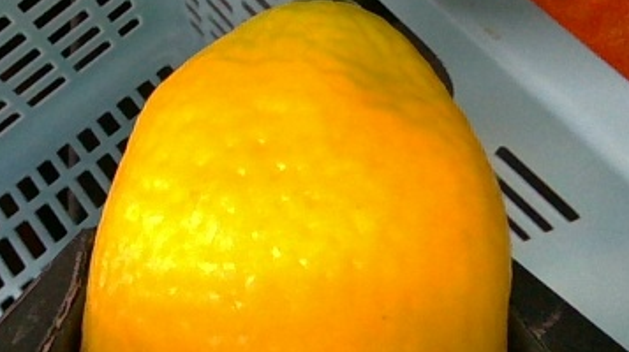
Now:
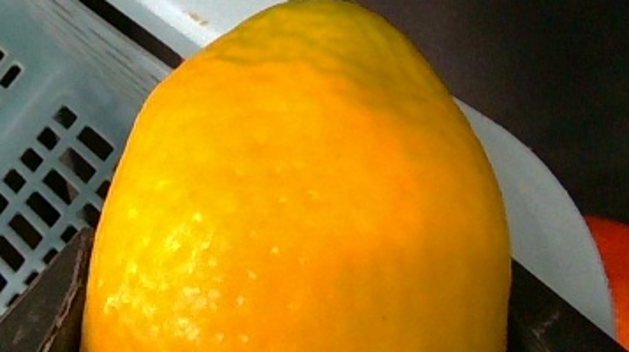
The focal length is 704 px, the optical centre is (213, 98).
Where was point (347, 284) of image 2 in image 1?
moved
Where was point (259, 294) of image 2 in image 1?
moved
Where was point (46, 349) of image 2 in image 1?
on the gripper
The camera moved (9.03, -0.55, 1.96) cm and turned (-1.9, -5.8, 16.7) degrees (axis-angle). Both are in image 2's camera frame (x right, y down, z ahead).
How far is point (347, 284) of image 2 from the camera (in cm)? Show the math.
Same point in image 1: it moved, so can't triangulate
Estimated depth: about 6.6 cm
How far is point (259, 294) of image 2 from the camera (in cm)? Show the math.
Same point in image 1: it moved, so can't triangulate
Estimated depth: about 6.6 cm
